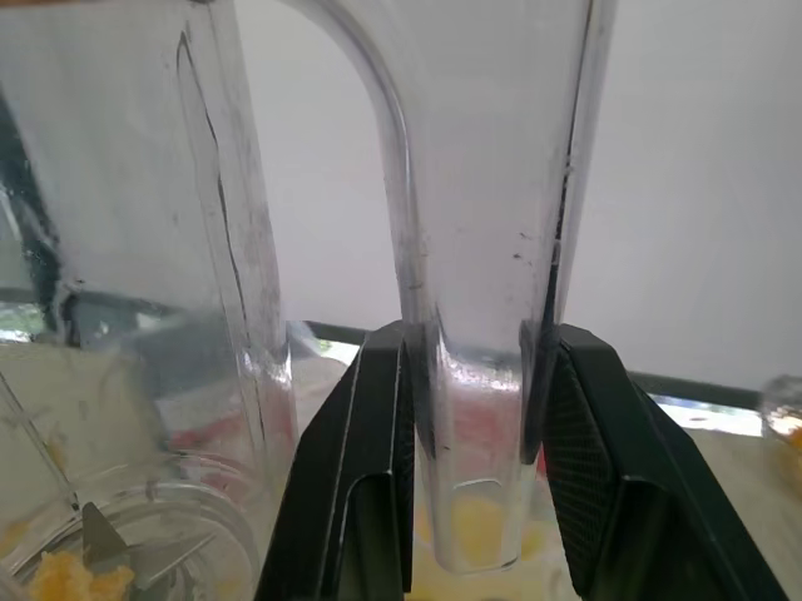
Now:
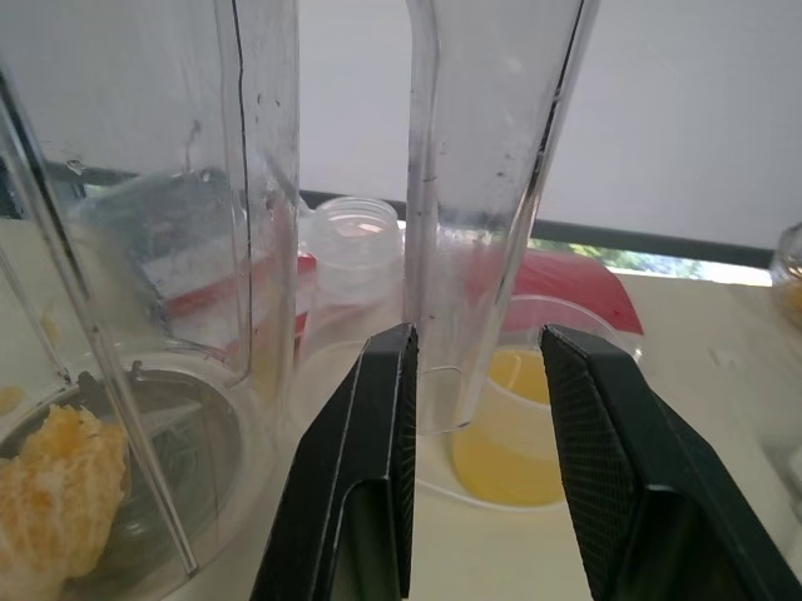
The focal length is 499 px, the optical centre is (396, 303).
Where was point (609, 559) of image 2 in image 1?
on the gripper
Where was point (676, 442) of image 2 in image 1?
on the gripper
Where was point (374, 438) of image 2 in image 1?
on the gripper
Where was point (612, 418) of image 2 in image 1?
on the gripper
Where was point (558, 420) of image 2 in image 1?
on the gripper
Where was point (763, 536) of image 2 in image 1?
on the gripper
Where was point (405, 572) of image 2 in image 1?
on the gripper
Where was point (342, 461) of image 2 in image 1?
on the gripper
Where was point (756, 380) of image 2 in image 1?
hidden
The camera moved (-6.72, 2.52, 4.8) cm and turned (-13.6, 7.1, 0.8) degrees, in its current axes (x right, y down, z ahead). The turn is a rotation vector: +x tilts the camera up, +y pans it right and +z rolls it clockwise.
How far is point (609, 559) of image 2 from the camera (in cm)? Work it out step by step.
Same point in image 1: it moves with the camera, so can't triangulate
Depth by eye ≈ 6.5 cm
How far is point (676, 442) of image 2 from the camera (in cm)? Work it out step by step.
Same point in image 1: it moves with the camera, so can't triangulate
Depth by eye ≈ 6.3 cm
